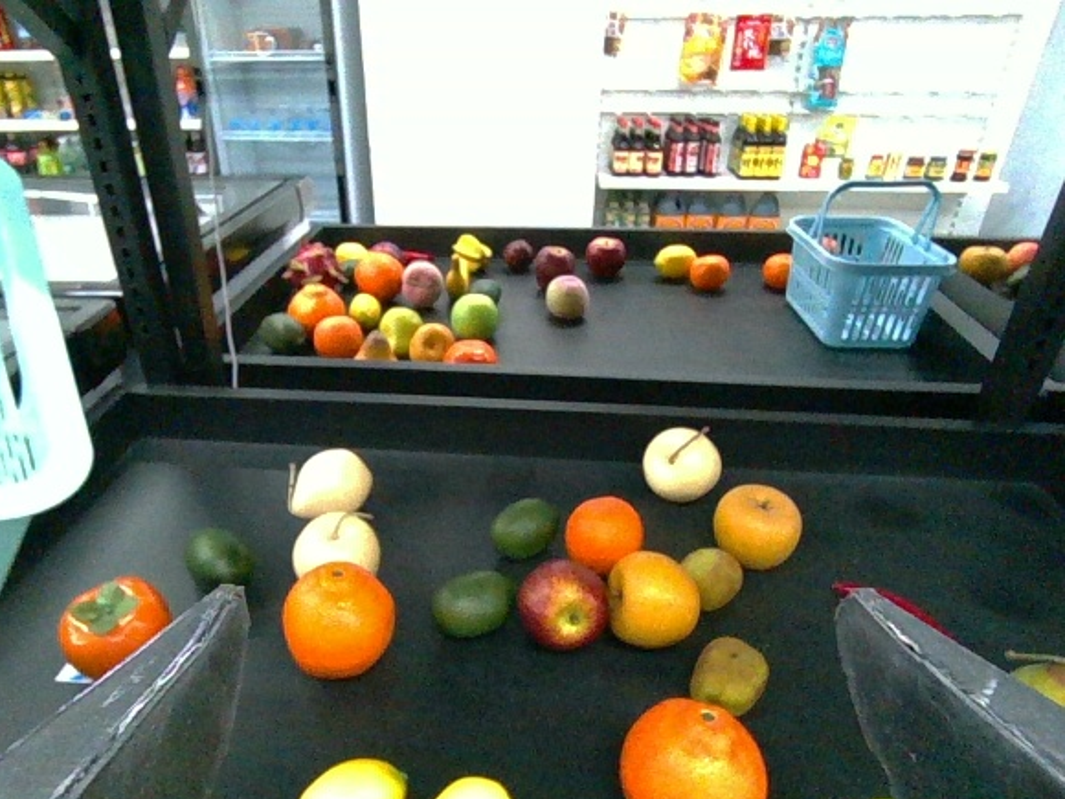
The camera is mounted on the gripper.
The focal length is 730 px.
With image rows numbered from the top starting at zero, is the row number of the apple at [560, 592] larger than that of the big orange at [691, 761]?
No.
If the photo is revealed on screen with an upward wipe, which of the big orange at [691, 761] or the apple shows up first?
The big orange.
